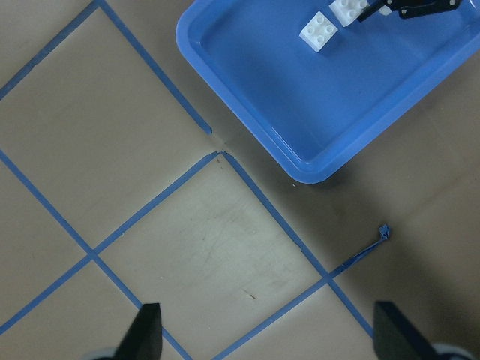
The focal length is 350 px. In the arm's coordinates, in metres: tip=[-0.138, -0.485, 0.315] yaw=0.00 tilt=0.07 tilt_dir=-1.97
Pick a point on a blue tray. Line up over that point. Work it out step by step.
Blue tray: pixel (313, 108)
Where the gripper would land: (257, 183)
Offset right in the image ≈ 0.074 m
Offset up in the image ≈ 0.100 m
Image right, in the arm's axes = (cos(yaw), sin(yaw)) = (cos(0.00), sin(0.00)) = (1.000, 0.000)
Image up, in the arm's axes = (-sin(yaw), cos(yaw)) = (0.000, 1.000)
Move = offset right × image right + offset up × image up = 0.074 × (1.000, 0.000) + 0.100 × (0.000, 1.000) = (0.074, 0.100) m
New position = tip + move = (-0.138, -0.485) + (0.074, 0.100) = (-0.064, -0.385) m
Distance to move = √(0.074² + 0.100²) = 0.124 m
Lined up to begin with (within 0.02 m)? 0.124 ≥ 0.02, so no
